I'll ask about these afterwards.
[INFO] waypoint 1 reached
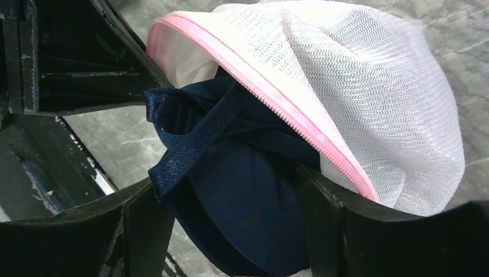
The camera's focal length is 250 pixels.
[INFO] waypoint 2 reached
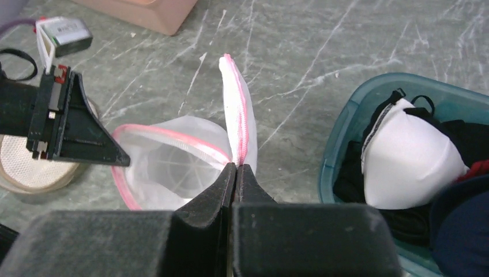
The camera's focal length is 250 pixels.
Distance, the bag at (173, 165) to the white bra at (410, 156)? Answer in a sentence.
It comes to 0.309 m.
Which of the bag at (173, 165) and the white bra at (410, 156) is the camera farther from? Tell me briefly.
Probably the bag.
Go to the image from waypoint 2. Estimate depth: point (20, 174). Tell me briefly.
Close to 0.435 m.
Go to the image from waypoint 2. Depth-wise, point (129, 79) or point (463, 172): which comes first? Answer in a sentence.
Point (463, 172) is closer.
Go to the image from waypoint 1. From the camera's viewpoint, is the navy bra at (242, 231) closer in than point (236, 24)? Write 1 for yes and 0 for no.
0
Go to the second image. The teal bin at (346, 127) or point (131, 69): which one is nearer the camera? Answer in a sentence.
The teal bin at (346, 127) is in front.
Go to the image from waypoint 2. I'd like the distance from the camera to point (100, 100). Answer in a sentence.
Its depth is about 0.498 m.
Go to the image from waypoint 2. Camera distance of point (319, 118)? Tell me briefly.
0.435 m from the camera.
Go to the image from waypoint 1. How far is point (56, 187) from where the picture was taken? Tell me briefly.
0.240 m, roughly.
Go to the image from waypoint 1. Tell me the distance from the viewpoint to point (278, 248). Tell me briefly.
Around 0.135 m.
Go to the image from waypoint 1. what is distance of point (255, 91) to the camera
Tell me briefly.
Around 0.085 m.
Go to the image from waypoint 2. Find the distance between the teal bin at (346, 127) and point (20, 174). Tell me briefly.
About 0.547 m apart.
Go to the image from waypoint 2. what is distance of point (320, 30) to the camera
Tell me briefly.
Somewhere near 0.491 m.
